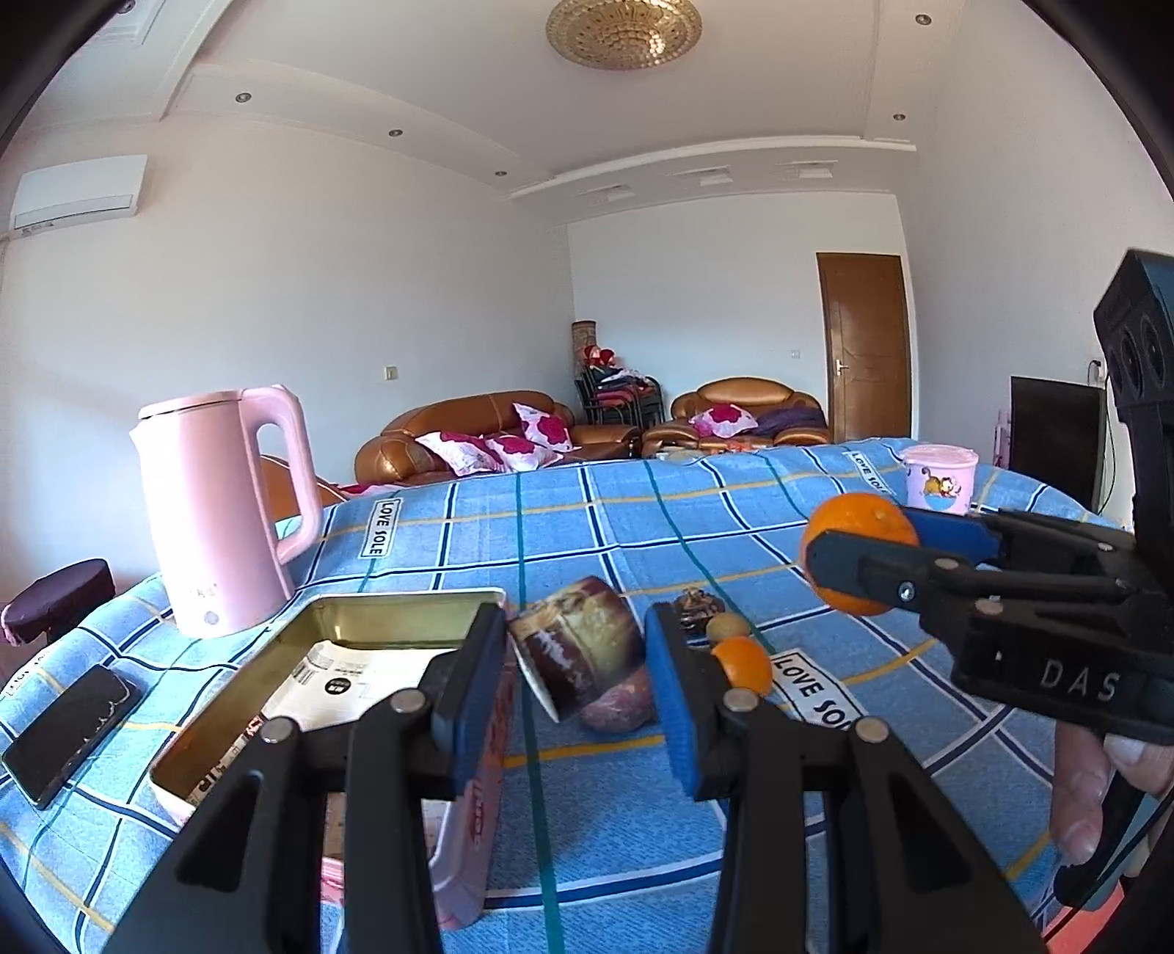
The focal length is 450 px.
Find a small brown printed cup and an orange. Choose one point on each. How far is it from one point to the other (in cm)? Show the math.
Small brown printed cup: at (583, 646), depth: about 10.8 cm
Orange: at (866, 515), depth: about 12.6 cm
Gap in the image plane: about 9.9 cm
Depth gap = 12.6 - 10.8 = 1.8 cm
Distance = sqrt(gap in the image plane^2 + depth gap^2) = sqrt(9.9^2 + 1.8^2) = 10.1 cm
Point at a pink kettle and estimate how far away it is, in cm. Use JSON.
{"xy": [213, 514], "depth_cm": 29.5}
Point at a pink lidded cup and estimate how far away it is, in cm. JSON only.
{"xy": [939, 481], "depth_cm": 36.4}
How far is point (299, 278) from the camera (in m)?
1.962
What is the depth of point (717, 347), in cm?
401.6
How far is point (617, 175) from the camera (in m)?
3.198
